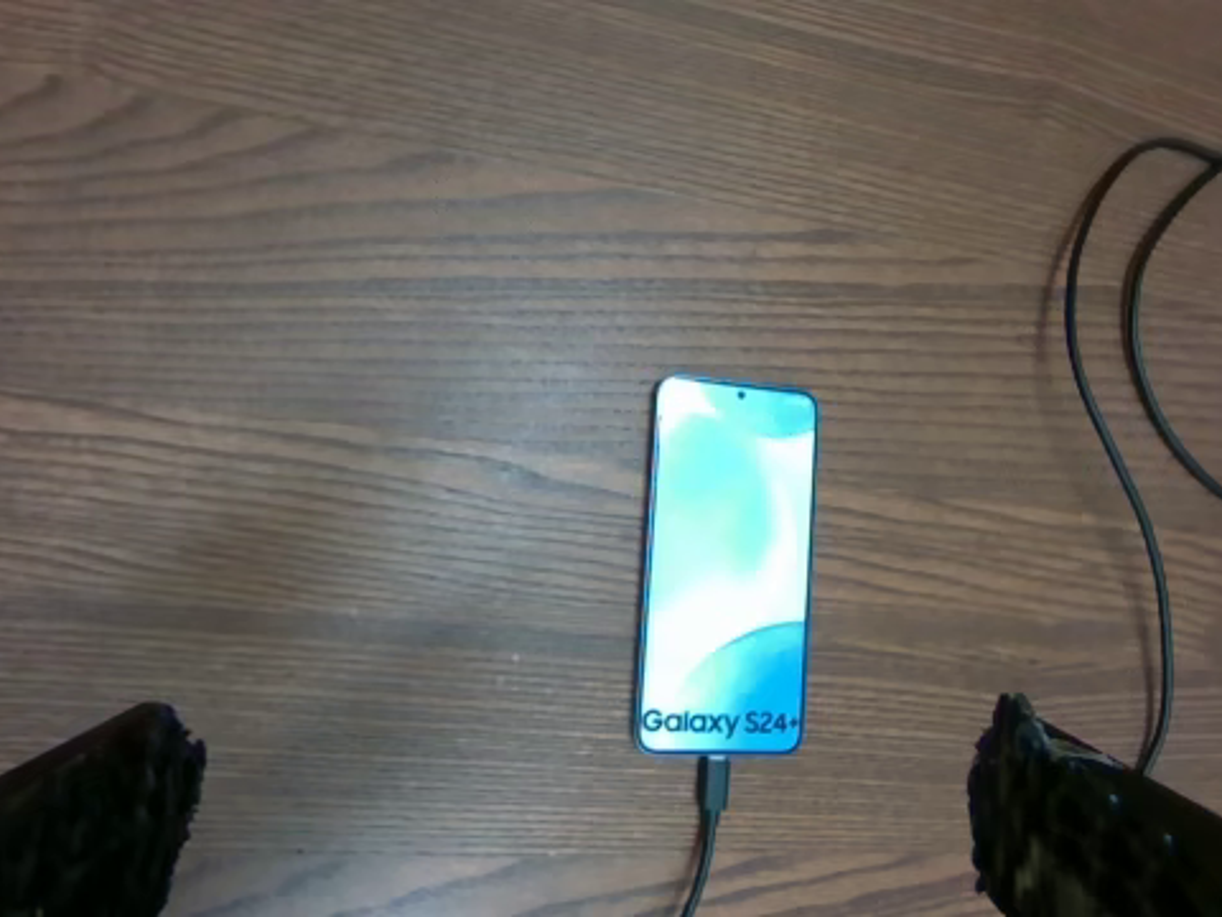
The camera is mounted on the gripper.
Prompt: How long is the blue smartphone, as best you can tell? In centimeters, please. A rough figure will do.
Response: 16 centimeters

